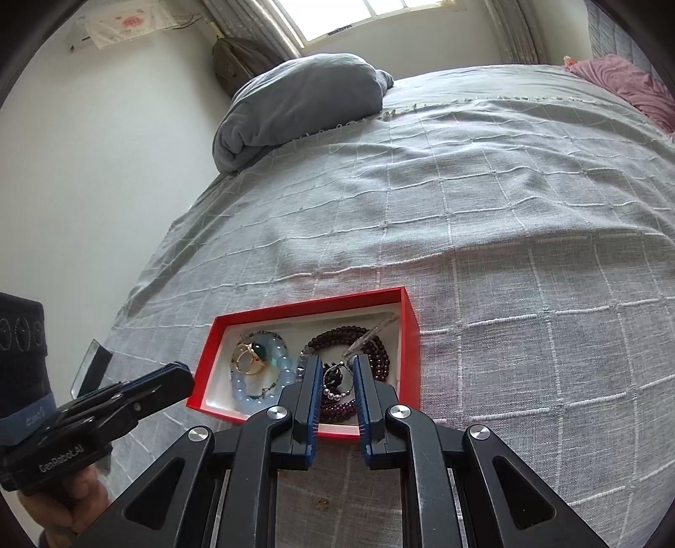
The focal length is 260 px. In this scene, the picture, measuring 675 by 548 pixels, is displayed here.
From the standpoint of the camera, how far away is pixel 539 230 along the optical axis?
172mm

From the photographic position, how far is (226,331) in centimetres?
22.9

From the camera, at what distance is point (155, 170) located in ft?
3.691

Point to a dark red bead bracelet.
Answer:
(376, 350)

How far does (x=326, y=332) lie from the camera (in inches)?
7.16

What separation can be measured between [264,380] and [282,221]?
27.8 centimetres

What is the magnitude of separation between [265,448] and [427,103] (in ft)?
2.391

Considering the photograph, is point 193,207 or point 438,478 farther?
point 193,207

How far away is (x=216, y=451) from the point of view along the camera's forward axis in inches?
2.42

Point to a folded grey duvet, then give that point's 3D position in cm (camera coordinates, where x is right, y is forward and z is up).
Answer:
(295, 110), at (-11.8, 56.4, 50.3)

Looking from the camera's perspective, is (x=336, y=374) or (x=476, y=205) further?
(x=476, y=205)

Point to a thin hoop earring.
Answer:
(338, 390)

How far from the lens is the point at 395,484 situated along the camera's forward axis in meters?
0.135

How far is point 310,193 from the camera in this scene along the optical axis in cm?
41.4

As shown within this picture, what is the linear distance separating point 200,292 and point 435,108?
0.635 m

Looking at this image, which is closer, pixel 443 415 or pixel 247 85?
pixel 443 415

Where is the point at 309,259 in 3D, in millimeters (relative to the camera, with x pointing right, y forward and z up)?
(-35, 299, 43)

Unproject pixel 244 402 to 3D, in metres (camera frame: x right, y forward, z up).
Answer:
(-0.071, 0.173, -0.079)

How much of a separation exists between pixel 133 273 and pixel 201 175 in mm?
818

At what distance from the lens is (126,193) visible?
974 mm
